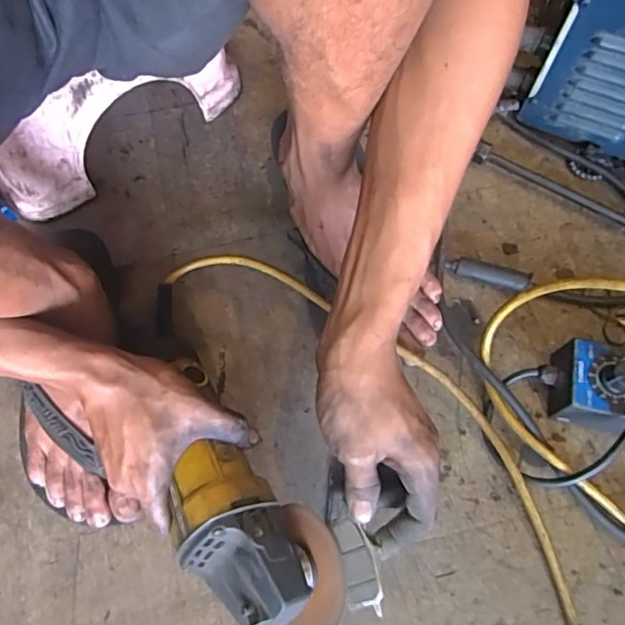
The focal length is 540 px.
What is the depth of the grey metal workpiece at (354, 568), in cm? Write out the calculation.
Opposite edges: (346, 518), (364, 608)
Physical span ≈ 5.9 cm
Apparent span = √((364 − 346)² + (608 − 518)²) = 92 px
Distance from the camera = focal length × physical span ÷ apparent span = 540 × 5.9 ÷ 92 = 34.6 cm
